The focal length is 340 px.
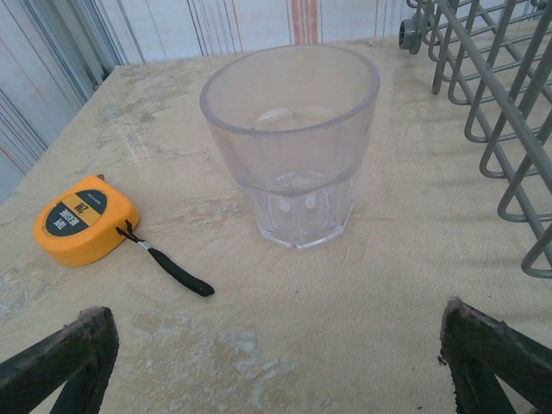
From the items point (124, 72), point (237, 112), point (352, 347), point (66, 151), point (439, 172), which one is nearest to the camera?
point (352, 347)

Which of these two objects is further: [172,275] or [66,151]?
[66,151]

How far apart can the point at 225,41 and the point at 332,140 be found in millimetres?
366

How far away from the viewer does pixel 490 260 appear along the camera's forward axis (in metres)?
0.178

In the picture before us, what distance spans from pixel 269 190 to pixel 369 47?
0.285 m

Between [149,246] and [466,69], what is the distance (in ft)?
1.021

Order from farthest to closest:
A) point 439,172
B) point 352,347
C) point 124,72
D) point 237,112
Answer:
point 124,72 → point 439,172 → point 237,112 → point 352,347

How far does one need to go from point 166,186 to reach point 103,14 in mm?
319

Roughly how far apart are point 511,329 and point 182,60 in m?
0.435

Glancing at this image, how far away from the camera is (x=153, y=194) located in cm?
25.4

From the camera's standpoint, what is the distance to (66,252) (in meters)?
0.206

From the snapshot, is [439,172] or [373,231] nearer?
[373,231]

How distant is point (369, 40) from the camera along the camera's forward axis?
37.9 cm

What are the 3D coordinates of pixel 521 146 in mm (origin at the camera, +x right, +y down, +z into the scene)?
(173, -41, 231)

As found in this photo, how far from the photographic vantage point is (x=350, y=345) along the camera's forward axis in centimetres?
16.0

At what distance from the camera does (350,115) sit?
0.134 metres

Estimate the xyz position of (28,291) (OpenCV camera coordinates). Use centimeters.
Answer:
(-15.3, 5.4, 20.9)

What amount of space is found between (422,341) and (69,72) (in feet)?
1.607

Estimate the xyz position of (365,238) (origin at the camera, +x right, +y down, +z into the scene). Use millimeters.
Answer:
(55, 20, 200)

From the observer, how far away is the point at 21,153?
0.365 m

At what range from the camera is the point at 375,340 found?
0.160m

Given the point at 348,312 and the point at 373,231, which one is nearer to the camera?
the point at 348,312

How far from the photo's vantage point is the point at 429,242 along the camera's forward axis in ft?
0.630
